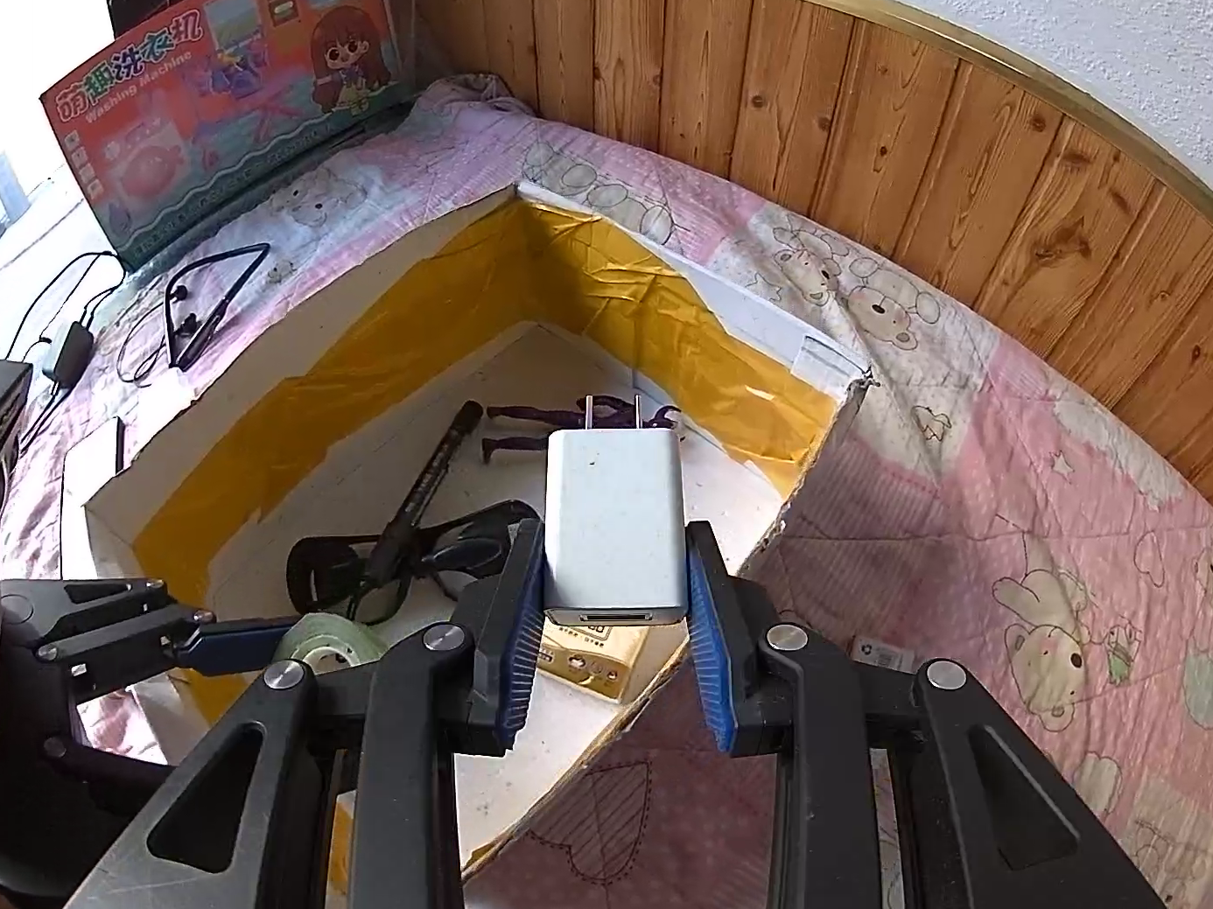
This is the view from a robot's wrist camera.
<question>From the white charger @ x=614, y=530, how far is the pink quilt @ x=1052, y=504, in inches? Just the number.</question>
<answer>14.6</answer>
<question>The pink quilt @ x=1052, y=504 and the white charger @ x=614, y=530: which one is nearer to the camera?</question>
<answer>white charger</answer>
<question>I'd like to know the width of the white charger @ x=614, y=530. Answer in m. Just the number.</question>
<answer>0.030</answer>
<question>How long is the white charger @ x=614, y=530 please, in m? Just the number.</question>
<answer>0.044</answer>
